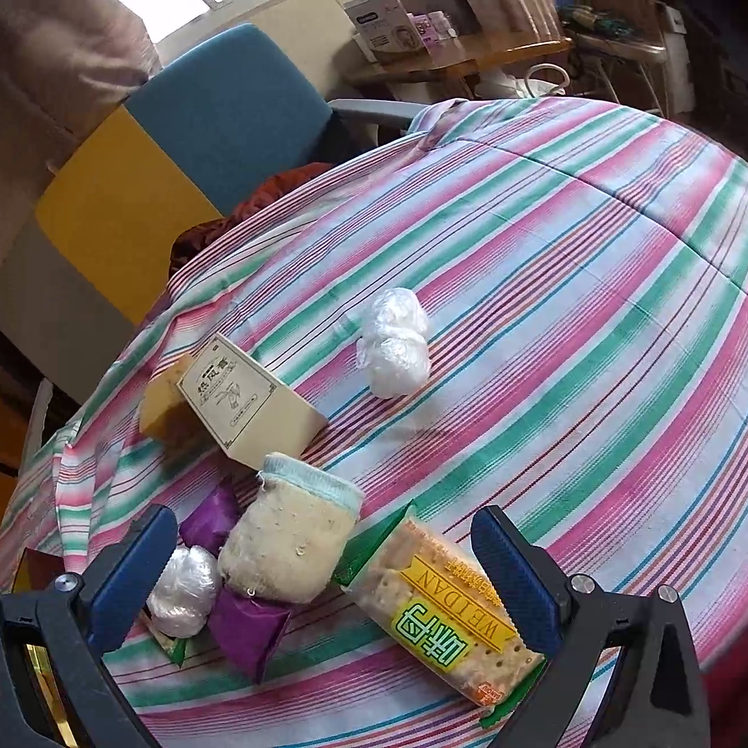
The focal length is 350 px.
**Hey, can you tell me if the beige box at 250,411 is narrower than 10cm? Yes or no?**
Yes.

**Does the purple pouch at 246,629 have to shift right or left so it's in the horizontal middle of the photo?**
Right.

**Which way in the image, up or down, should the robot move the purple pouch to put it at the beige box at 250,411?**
Up.

